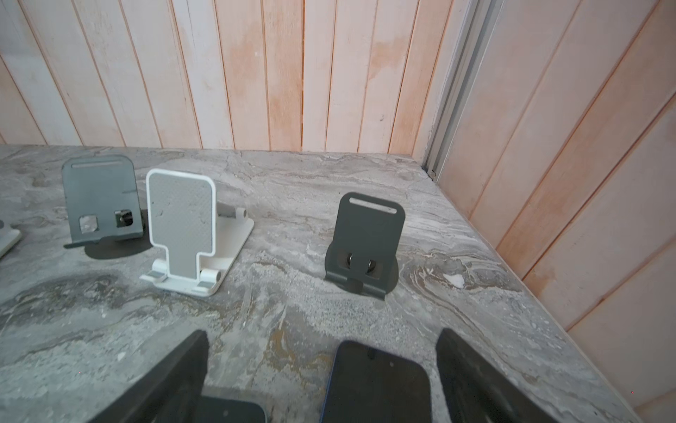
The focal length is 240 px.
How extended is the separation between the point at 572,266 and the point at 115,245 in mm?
526

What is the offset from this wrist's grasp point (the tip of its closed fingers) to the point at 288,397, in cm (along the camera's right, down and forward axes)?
(-2.2, 7.9, 7.7)

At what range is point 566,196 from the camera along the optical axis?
27.9 cm

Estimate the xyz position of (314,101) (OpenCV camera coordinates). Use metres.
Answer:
(-0.012, -0.189, 0.455)

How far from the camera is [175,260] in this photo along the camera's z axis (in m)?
0.223

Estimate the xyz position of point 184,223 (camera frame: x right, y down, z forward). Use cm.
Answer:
(-12.2, 1.4, 21.2)

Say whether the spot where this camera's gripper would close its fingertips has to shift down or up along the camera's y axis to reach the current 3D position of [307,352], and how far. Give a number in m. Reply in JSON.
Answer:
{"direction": "down", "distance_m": 0.062}

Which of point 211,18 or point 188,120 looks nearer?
point 211,18

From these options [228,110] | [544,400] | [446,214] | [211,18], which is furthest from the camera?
[228,110]

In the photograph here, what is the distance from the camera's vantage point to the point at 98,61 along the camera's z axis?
39.8cm

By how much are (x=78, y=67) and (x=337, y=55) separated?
44.2cm

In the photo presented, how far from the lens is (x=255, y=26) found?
0.389 metres

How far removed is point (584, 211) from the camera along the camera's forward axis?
26.1cm

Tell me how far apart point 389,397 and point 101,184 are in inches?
12.51

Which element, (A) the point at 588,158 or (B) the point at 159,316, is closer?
(B) the point at 159,316

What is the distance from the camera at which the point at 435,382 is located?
0.184 metres

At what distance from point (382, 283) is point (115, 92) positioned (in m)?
0.538

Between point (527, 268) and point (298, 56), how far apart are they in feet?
1.540

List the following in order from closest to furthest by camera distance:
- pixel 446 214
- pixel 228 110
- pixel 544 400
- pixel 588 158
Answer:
pixel 544 400
pixel 588 158
pixel 446 214
pixel 228 110

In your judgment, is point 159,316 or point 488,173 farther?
point 488,173

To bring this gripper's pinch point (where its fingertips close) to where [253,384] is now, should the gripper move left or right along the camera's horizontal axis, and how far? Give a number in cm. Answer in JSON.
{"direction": "left", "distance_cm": 4.9}

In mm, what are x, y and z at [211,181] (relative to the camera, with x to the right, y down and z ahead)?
(-92, -20, 200)

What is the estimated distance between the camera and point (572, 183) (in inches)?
10.73

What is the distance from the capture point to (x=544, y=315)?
0.234m

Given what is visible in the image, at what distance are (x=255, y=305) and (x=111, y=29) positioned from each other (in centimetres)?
47.2

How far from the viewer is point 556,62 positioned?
287 millimetres

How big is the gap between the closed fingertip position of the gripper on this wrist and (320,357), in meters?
0.118
